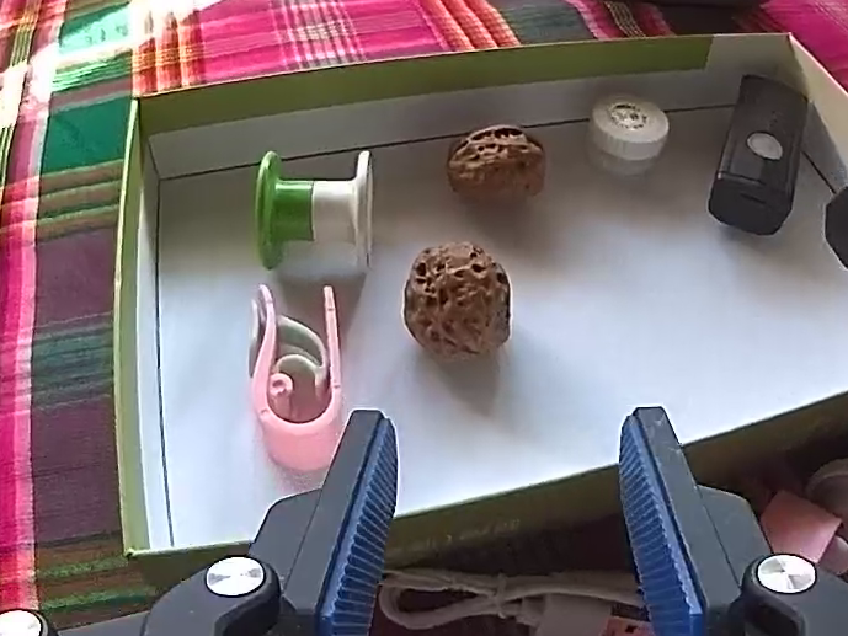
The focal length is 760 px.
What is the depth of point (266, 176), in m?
0.195
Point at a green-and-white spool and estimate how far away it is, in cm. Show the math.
Location: (314, 207)
Endpoints: (255, 212), (371, 212)
Span in pixels = 371 - 255 = 116 px
Real span ≈ 3.1 cm
Depth = focal length * real span / span in pixels = 760 * 3.1 / 116 = 20.3 cm
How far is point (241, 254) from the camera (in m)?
0.218
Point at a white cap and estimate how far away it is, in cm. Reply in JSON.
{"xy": [628, 131], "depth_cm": 24.7}
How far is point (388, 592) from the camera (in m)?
0.154
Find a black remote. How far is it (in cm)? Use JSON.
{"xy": [762, 153], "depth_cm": 24.2}
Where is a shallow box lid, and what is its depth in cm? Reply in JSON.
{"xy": [144, 337], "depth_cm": 17.9}
